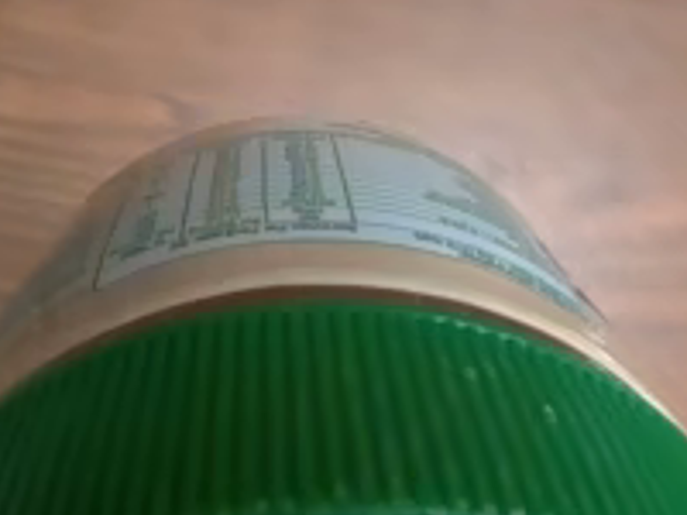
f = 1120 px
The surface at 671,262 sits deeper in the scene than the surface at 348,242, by 14 inches.
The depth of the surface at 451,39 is 18 inches.
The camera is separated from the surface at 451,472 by 3 inches.
